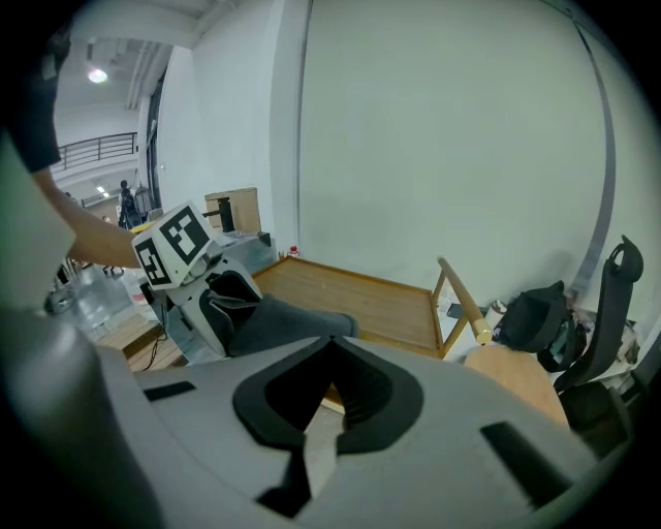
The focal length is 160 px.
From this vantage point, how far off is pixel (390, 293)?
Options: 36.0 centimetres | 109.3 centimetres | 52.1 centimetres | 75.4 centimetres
52.1 centimetres
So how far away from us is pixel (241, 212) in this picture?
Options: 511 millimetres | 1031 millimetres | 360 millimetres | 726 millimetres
726 millimetres
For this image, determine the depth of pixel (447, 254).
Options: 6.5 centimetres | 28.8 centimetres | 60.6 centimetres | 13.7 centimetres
60.6 centimetres
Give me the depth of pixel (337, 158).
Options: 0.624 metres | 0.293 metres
0.624 metres
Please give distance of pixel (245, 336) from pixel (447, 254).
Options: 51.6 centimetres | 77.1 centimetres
77.1 centimetres
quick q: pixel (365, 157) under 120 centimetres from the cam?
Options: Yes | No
Yes
